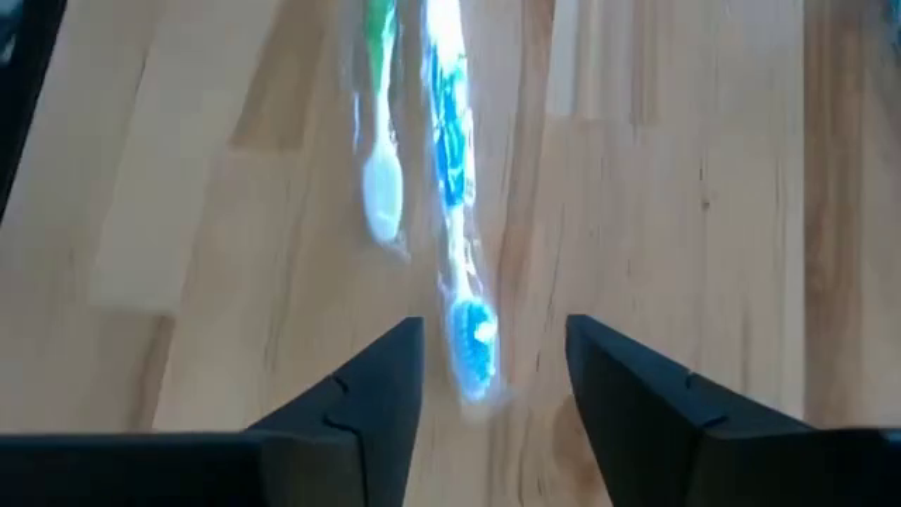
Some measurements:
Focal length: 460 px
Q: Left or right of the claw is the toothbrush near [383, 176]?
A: left
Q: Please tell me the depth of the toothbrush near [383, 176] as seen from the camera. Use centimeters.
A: 16.3
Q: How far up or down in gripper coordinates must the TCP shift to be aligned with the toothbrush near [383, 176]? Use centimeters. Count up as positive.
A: 2.4
